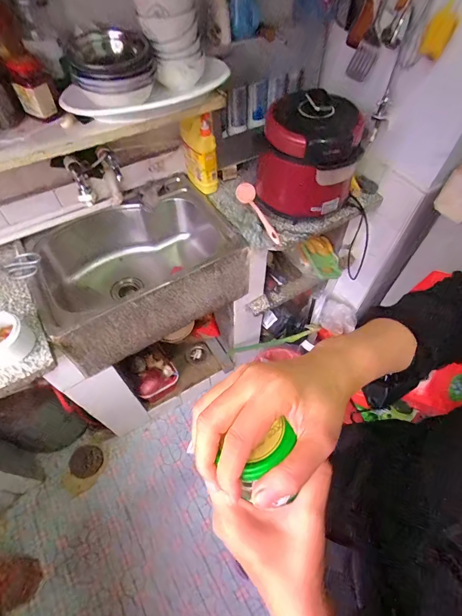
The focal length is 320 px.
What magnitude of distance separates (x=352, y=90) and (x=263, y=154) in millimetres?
310

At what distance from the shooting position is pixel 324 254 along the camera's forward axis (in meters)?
1.177

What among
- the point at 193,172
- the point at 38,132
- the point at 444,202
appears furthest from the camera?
the point at 193,172

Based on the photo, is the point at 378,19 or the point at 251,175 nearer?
the point at 378,19

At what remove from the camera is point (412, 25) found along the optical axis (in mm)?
621

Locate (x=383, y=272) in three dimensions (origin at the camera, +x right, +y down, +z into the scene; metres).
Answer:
(0.583, -0.136, 1.243)

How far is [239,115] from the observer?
37.96 inches

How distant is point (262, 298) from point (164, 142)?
1.933 feet

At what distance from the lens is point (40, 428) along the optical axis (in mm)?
1160

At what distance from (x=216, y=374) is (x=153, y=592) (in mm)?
795

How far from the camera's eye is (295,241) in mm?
935

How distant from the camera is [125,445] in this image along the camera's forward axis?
135.9cm

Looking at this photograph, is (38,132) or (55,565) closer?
(38,132)

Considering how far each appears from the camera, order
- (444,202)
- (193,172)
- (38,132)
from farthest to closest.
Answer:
(193,172) > (444,202) > (38,132)

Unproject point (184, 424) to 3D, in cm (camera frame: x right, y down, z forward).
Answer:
(-20.2, 51.0, 141.6)

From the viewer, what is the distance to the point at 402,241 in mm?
1112

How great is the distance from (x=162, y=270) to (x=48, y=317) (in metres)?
0.500

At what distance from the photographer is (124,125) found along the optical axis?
686 mm

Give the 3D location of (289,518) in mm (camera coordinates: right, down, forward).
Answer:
(47, 167, 257)

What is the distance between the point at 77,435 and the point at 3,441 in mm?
251

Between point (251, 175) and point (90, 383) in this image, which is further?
point (90, 383)

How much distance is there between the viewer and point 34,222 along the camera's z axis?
94.6 centimetres

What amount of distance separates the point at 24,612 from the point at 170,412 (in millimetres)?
749
